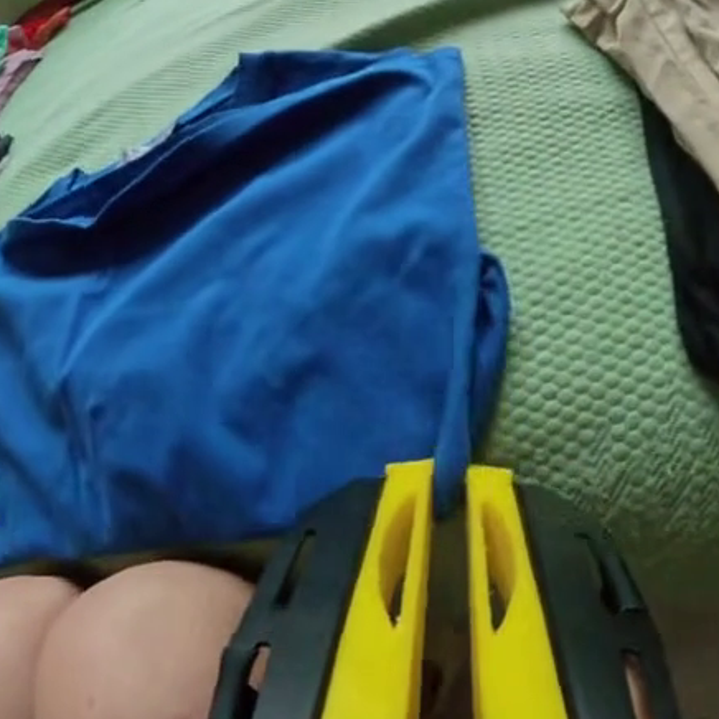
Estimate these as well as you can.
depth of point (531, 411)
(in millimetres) ~166 mm
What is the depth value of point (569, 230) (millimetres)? ~192 mm
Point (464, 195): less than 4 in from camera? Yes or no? no
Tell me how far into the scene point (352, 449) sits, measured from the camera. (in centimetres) ~17.5 cm
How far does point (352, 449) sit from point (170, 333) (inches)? ~4.4 in
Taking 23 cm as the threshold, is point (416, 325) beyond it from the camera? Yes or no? no
